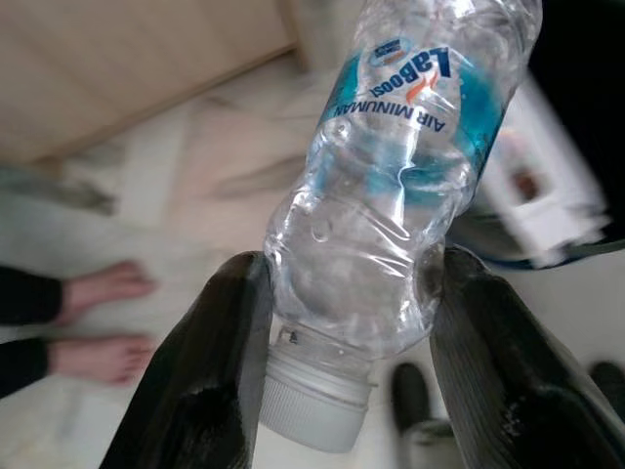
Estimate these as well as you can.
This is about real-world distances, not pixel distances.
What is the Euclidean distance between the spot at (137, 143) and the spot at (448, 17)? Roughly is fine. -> The straight-line distance between the spot at (137, 143) and the spot at (448, 17) is 856 mm.
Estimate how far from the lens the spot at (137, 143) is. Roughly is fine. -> The distance between the lens and the spot at (137, 143) is 841 mm.
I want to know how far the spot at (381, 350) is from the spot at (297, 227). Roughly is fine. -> The 3D distance between the spot at (381, 350) and the spot at (297, 227) comes to 35 mm.
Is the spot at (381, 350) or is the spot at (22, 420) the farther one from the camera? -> Between the spot at (381, 350) and the spot at (22, 420), the more distant from the lens is the spot at (22, 420).
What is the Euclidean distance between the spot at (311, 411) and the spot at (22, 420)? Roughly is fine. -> Straight-line distance, the spot at (311, 411) to the spot at (22, 420): 980 mm.
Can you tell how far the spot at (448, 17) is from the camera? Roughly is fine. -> The picture puts the spot at (448, 17) at a depth of 100 mm.
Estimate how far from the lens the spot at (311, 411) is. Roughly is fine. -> The spot at (311, 411) is at a depth of 88 mm.
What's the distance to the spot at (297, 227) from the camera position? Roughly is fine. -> The picture puts the spot at (297, 227) at a depth of 98 mm.
